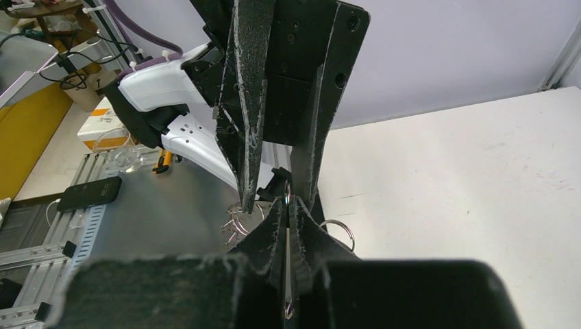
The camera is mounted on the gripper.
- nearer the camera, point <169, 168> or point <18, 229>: point <169, 168>
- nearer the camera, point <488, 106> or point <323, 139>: point <323, 139>
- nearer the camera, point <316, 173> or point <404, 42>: point <316, 173>
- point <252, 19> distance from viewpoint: 0.159 m
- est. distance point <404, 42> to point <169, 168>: 0.630 m
